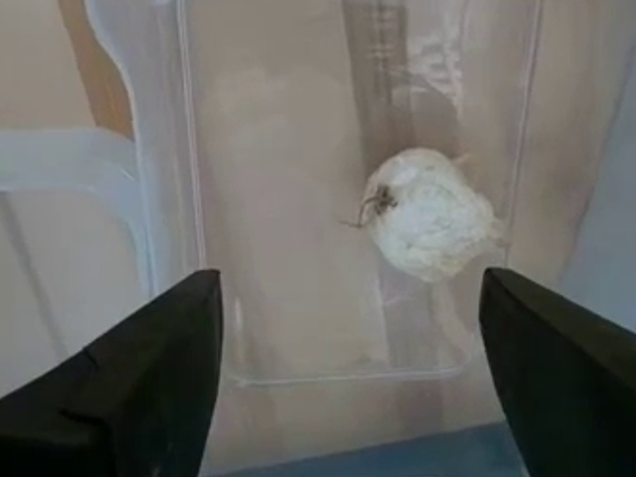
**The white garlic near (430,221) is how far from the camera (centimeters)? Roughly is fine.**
19

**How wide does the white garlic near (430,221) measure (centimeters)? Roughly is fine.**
3

